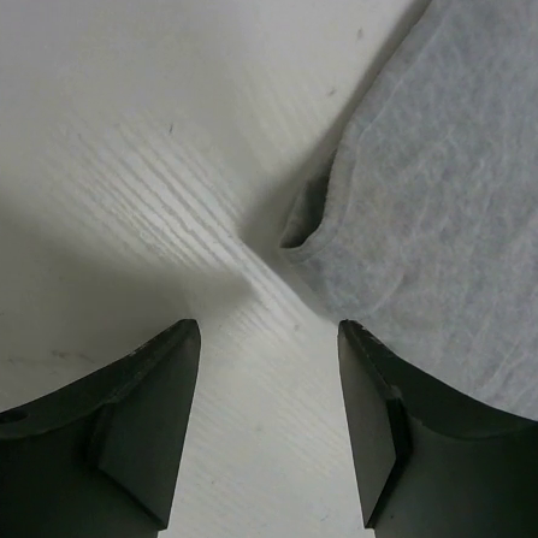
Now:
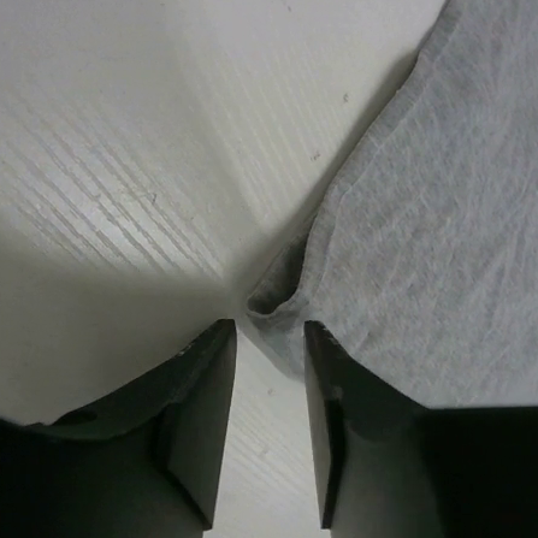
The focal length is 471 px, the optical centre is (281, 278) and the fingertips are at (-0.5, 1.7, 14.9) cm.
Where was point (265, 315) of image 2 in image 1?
[295, 247]
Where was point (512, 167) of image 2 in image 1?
out of view
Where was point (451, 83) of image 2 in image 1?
[474, 14]
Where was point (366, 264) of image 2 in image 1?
[392, 203]
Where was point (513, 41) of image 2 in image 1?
out of view
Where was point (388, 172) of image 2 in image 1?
[410, 110]
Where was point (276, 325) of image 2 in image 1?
[308, 259]
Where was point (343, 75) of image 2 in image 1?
[356, 10]
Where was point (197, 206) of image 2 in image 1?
[213, 138]
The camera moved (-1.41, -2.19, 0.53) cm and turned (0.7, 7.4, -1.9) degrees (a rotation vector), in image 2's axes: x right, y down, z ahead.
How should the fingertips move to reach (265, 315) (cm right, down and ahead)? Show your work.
In image 1: (295, 247)
Lens distortion: small
With the camera's turn undone = (295, 247) rotated by (-0.7, -7.4, 1.9) degrees = (235, 252)
Disparity in y = 252 - 315 = -63 px
Pixels from centre = 252 - 278 = -26 px
Depth = (focal length × move down - pixels from centre × move ahead) / disparity = (471 × (-2.19) - (-26) × 0.53) / (-63) = (-1031.49 - (-13.78)) / (-63) = -1017.71 / (-63) = 16.2 cm
Right of the camera = (x - centre x) × depth / focal length = (265 - 281) × 16.2 / 471 = -0.6 cm
Down from the camera = (y - centre y) × depth / focal length = (315 - 278) × 16.2 / 471 = 1.3 cm
Offset = (right, down, depth) - fingertips = (-0.6, 1.3, 16.2) - (-0.5, 1.7, 14.9) = (-0.1, -0.4, 1.3) cm
If I closed now, would that point be between the fingertips? maybe
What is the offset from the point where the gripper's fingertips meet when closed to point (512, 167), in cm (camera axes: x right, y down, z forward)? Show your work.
In image 1: out of view, so can't triangulate
Estimated depth ≈ 27.2 cm
Right of the camera ≈ 13.5 cm
Down from the camera ≈ -6.5 cm
Offset = (right, down, depth) - fingertips = (13.5, -6.5, 27.2) - (-0.5, 1.7, 14.9) = (14.0, -8.2, 12.3) cm
If I closed now, would that point be between the fingertips? no
